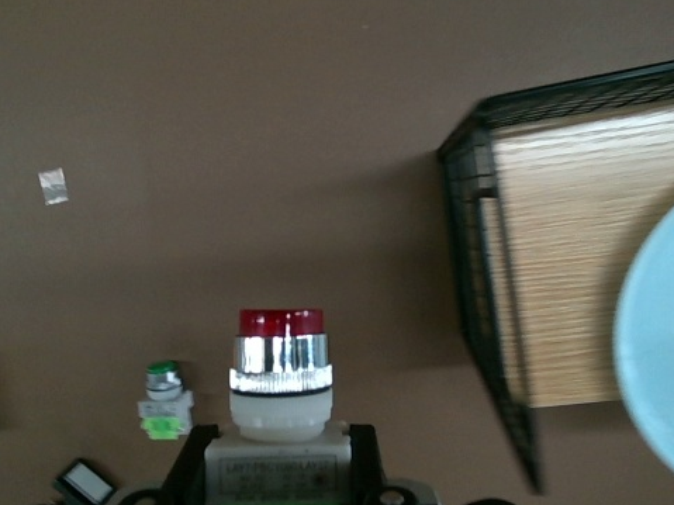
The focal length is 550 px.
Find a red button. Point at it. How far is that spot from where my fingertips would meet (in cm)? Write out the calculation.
Where the fingertips would meet: pixel (283, 455), depth ≈ 16.4 cm
Red button: pixel (255, 321), depth ≈ 15.1 cm
Ahead = object depth - fingertip depth = 15.1 - 16.4 = -1.3 cm
Right of the fingertips ≈ -0.7 cm
Down from the fingertips ≈ -4.2 cm
Straight-line distance = sqrt(ahead^2 + right^2 + down^2) = sqrt((-1.3)^2 + (-0.7)^2 + (-4.2)^2) = 4.5 cm
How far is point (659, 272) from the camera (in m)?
0.269
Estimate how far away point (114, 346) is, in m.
0.503
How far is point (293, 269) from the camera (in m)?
0.470
